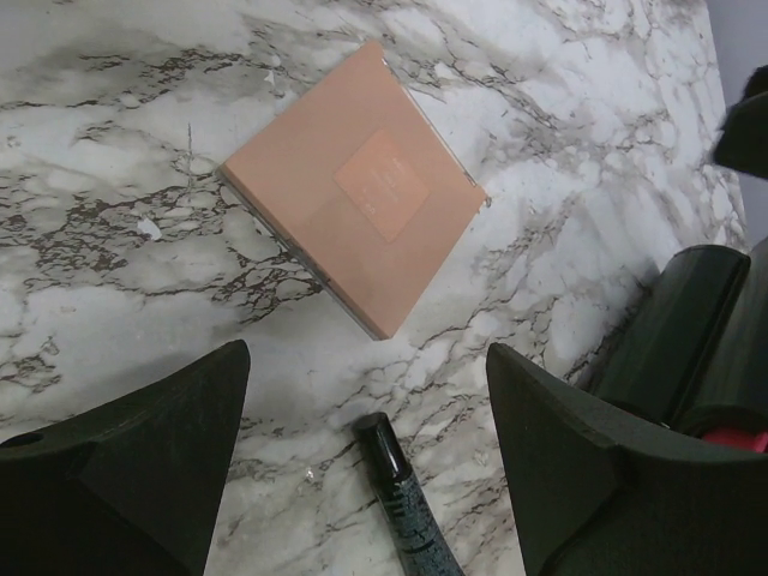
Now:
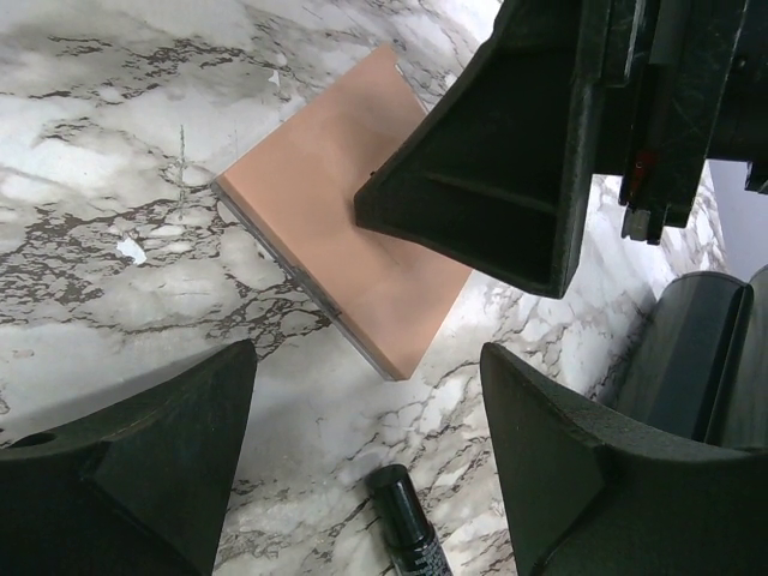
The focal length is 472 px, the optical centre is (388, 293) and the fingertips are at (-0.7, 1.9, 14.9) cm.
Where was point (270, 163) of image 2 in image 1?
[265, 153]
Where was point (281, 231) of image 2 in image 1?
[277, 211]
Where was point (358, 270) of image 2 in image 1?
[345, 244]
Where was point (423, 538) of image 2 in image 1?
[399, 473]
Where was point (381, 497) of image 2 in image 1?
[365, 440]
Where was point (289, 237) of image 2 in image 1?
[284, 216]
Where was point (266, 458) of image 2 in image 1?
[264, 401]
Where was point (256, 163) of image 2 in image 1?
[253, 153]
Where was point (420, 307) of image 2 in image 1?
[405, 277]
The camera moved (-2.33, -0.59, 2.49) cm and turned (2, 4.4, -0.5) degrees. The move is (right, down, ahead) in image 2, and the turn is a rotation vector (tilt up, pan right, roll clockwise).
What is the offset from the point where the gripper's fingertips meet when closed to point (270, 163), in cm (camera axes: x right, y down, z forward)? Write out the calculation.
Same point in image 1: (265, 153)
Lens distortion: small
Corrected for the turn = (265, 153) rotated by (-2, -4.4, 0.5) degrees = (228, 166)
Disparity in x = 228 - 270 = -42 px
Pixels from centre = 228 - 388 = -160 px
Depth = (focal length * move right - pixels from centre * move ahead) / disparity = (472 * (-2.33) - (-160) * 2.49) / (-42) = (-1099.76 - (-398.4)) / (-42) = -701.36 / (-42) = 16.7 cm
Right of the camera = (x - centre x) * depth / focal length = (270 - 388) * 16.7 / 472 = -4.2 cm
Down from the camera = (y - centre y) * depth / focal length = (163 - 293) * 16.7 / 472 = -4.6 cm
Offset = (right, down, depth) - fingertips = (-4.2, -4.6, 16.7) - (-0.7, 1.9, 14.9) = (-3.5, -6.5, 1.8) cm
If I closed now, would that point be between the fingertips? no
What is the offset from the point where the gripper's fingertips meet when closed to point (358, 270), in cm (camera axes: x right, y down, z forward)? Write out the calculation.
Same point in image 1: (345, 244)
Lens distortion: small
Corrected for the turn = (345, 244) rotated by (-2, -4.4, 0.5) degrees = (309, 260)
Disparity in x = 309 - 358 = -49 px
Pixels from centre = 309 - 388 = -79 px
Depth = (focal length * move right - pixels from centre * move ahead) / disparity = (472 * (-2.33) - (-79) * 2.49) / (-49) = (-1099.76 - (-196.71)) / (-49) = -903.05 / (-49) = 18.4 cm
Right of the camera = (x - centre x) * depth / focal length = (358 - 388) * 18.4 / 472 = -1.2 cm
Down from the camera = (y - centre y) * depth / focal length = (270 - 293) * 18.4 / 472 = -0.9 cm
Offset = (right, down, depth) - fingertips = (-1.2, -0.9, 18.4) - (-0.7, 1.9, 14.9) = (-0.5, -2.8, 3.5) cm
If I closed now, would that point be between the fingertips? no
